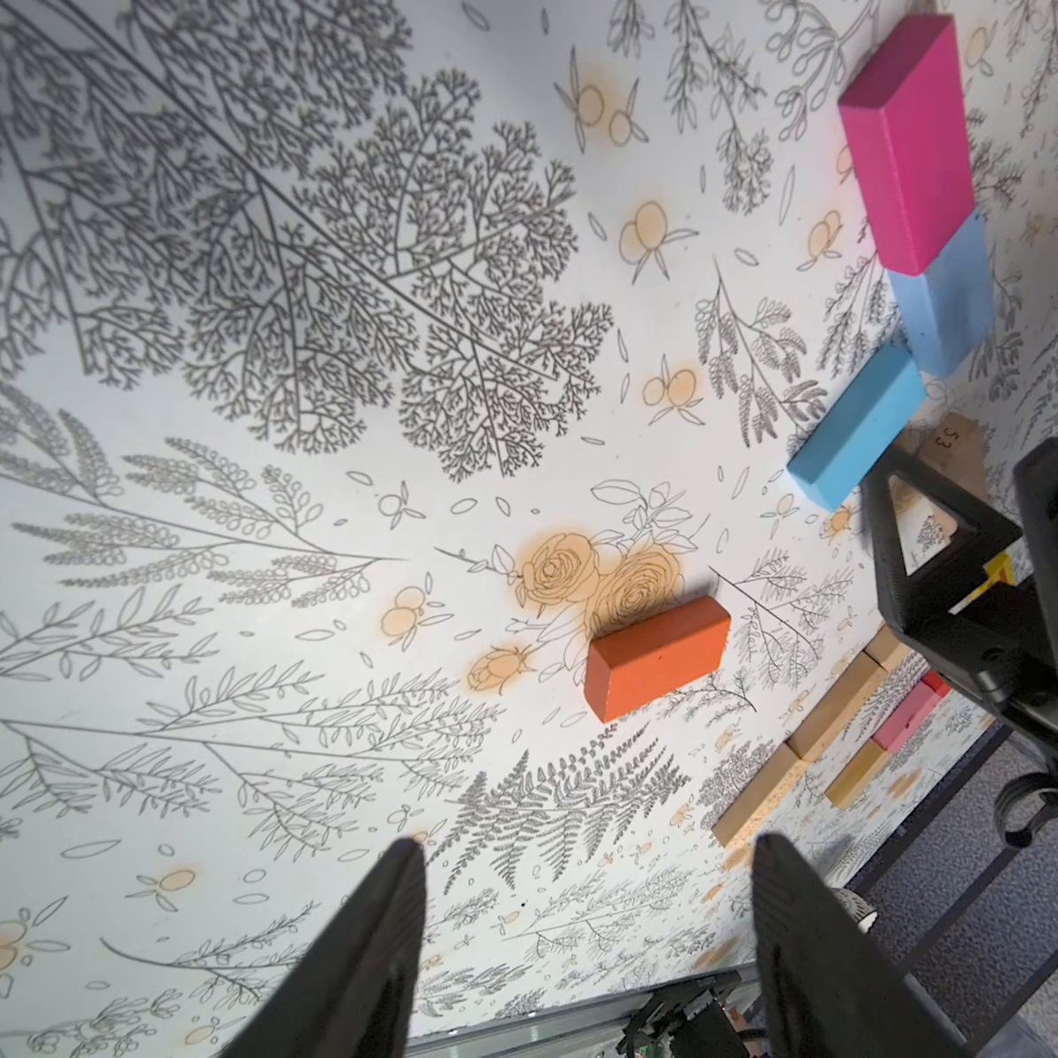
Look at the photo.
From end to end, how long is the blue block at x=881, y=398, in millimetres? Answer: 61 millimetres
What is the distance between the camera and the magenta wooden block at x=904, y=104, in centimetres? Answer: 15.5 centimetres
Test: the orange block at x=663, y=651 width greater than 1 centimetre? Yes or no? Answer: yes
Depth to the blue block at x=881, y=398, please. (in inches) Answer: 8.9 inches
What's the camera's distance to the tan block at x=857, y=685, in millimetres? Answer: 375 millimetres
